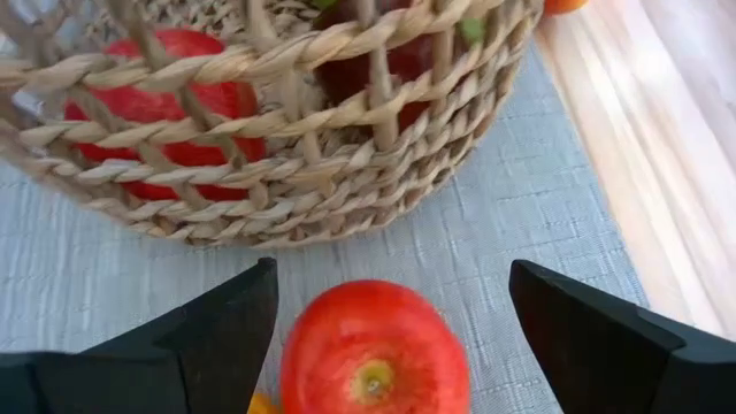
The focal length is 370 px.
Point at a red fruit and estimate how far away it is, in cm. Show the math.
Position in the image: (374, 361)
Edges: (285, 347), (462, 347)
Size in the image = 462 − 285 = 177 px
Physical size ≈ 6.5 cm
Depth = focal length × physical size ÷ size in the image = 370 × 6.5 ÷ 177 = 13.6 cm
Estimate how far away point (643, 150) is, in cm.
24.1
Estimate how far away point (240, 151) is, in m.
0.120
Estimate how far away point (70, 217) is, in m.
0.202
